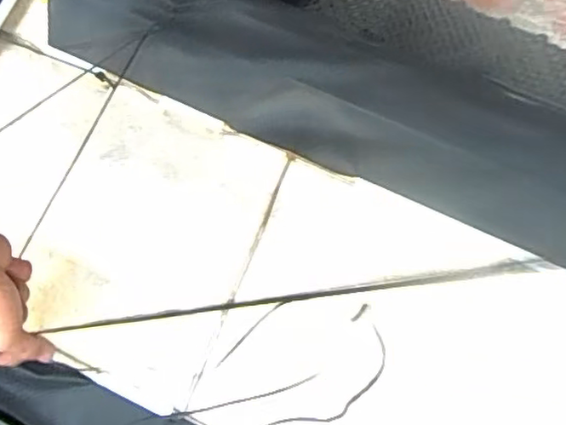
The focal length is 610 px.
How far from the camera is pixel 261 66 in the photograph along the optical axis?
26.99 inches

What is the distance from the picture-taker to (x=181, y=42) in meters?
0.665

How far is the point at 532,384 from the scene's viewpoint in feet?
2.160

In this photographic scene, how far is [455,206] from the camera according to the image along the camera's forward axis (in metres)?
0.696

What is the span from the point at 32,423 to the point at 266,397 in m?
0.222

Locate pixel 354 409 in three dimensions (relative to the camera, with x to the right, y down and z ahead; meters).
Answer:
(0.061, 0.185, 0.612)

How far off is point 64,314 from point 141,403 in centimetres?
11.2

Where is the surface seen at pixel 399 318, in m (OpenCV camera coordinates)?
(0.108, 0.102, 0.638)

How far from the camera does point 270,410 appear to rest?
599mm

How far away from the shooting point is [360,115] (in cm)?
69.6

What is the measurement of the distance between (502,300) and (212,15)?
433mm

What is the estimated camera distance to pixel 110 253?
598 mm

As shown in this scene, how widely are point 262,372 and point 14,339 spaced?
24.9cm

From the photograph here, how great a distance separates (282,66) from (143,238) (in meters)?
0.251

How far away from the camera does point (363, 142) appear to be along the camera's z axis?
2.275ft

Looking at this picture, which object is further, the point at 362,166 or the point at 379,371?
the point at 362,166

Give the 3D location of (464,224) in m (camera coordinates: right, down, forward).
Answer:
(0.183, 0.010, 0.688)

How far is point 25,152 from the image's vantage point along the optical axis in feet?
2.004

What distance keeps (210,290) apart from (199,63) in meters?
0.252
